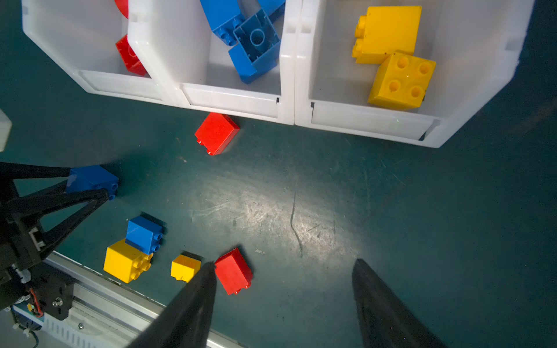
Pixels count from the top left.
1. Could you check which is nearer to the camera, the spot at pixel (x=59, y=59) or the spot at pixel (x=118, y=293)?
spot at pixel (x=59, y=59)
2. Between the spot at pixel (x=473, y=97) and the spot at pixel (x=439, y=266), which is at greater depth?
spot at pixel (x=439, y=266)
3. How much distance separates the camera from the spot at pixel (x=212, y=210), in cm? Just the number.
24.2
